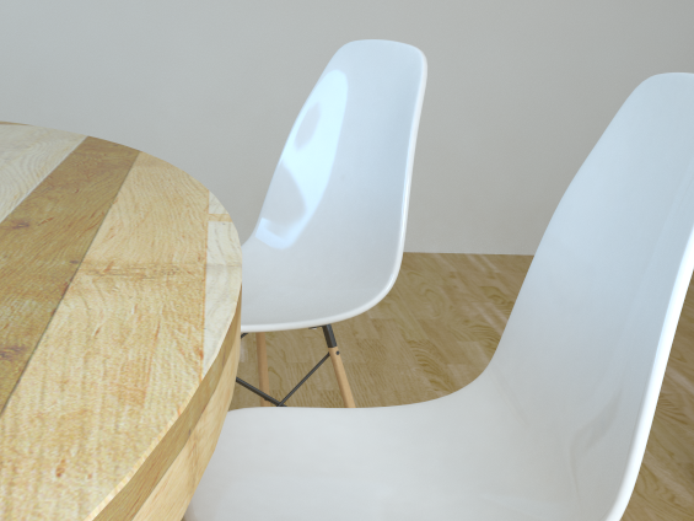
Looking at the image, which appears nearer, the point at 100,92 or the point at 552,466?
the point at 552,466

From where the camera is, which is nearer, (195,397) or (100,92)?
(195,397)

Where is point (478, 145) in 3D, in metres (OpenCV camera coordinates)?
(0.53, -0.47, 4.42)

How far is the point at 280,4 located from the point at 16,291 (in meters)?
3.54

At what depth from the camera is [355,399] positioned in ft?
8.96

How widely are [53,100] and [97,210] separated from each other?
126 inches

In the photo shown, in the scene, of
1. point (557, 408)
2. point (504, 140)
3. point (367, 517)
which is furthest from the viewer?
point (504, 140)

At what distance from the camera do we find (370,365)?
3.00 m

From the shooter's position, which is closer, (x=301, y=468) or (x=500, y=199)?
(x=301, y=468)

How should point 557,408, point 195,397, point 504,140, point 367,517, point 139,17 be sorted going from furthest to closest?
point 504,140 > point 139,17 > point 557,408 > point 367,517 > point 195,397

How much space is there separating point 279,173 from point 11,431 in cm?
154

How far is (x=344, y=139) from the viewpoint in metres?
1.98

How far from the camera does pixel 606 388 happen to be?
3.54 feet

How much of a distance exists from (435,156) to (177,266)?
3.55 m

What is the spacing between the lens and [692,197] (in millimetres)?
995

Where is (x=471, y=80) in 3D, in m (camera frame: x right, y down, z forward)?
(0.50, -0.72, 4.35)

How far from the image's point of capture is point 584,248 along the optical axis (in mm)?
1212

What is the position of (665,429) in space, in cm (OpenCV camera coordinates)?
(77, 41, 263)

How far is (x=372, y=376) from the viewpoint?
291 cm

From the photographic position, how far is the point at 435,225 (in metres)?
4.47

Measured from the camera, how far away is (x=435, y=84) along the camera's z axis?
14.2ft

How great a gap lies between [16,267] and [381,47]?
115 centimetres

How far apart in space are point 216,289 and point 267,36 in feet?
11.5
